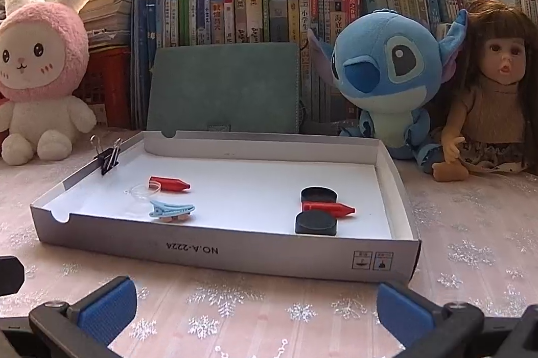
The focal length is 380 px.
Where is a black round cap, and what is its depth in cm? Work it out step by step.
Location: (314, 222)
Opposite edges: (295, 221), (336, 223)
Apparent size = √((336 − 295)² + (223 − 221)²) = 41 px
Actual size ≈ 3.3 cm
Depth = focal length × actual size / apparent size = 380 × 3.3 / 41 = 30.6 cm
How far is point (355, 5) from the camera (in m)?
0.48
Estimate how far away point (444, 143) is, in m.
0.41
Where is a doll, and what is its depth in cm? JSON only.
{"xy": [495, 98], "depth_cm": 40.6}
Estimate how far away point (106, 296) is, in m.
0.11
